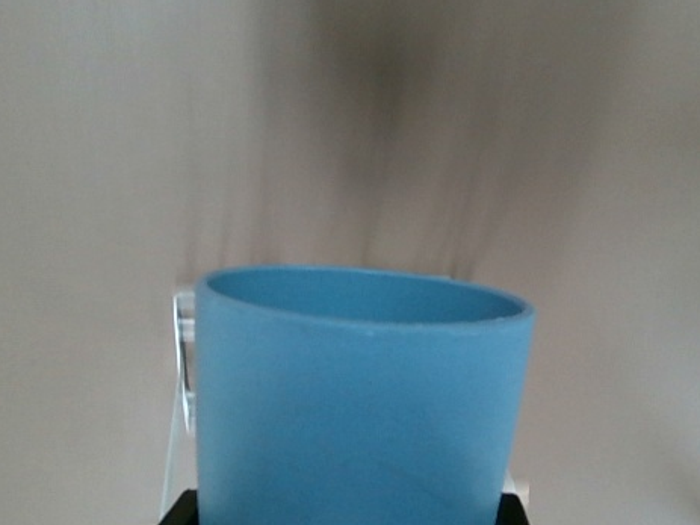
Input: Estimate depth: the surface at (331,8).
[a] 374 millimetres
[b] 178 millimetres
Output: [a] 374 millimetres
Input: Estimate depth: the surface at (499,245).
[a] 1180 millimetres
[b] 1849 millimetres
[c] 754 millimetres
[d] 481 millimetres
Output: [d] 481 millimetres
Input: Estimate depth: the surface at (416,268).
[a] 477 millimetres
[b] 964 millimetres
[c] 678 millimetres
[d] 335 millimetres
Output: [a] 477 millimetres
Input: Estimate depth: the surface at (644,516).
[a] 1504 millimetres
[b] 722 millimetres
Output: [b] 722 millimetres
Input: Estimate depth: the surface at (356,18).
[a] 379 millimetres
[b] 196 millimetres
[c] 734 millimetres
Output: [a] 379 millimetres
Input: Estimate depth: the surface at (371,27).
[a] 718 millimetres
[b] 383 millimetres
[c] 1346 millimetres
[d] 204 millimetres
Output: [b] 383 millimetres
